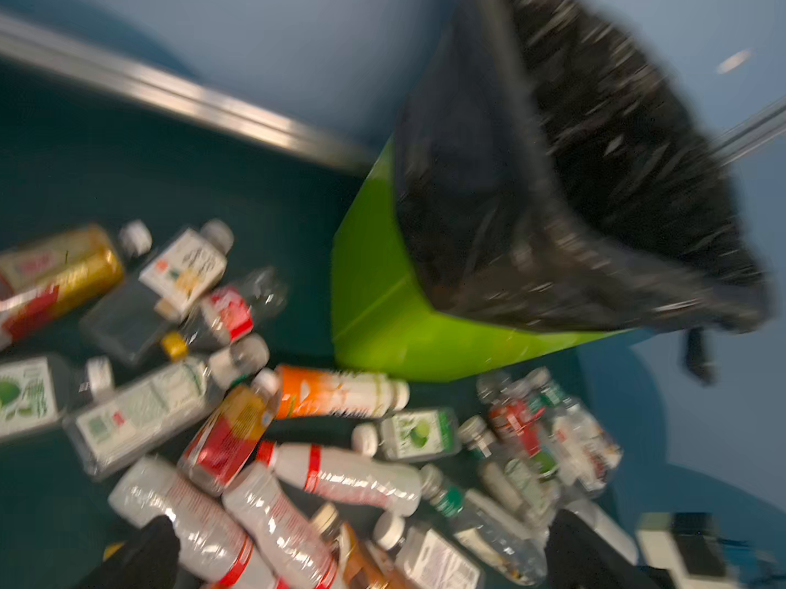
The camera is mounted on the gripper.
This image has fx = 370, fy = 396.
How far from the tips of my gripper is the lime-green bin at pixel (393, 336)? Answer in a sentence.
The lime-green bin at pixel (393, 336) lies roughly 32.0 cm from the fingertips.
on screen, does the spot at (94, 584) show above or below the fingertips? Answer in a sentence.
In the image, the spot at (94, 584) is below the fingertips.
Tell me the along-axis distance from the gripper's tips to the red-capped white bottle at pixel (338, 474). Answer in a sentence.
Looking down the gripper's axis, the fingertips are behind the red-capped white bottle at pixel (338, 474) by 25.1 cm.
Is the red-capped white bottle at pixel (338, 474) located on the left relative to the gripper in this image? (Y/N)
Y
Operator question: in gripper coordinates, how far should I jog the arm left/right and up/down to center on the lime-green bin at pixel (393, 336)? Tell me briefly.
Go 3.9 cm to the right and 12.2 cm down.
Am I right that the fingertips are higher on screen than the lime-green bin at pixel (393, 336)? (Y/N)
N.
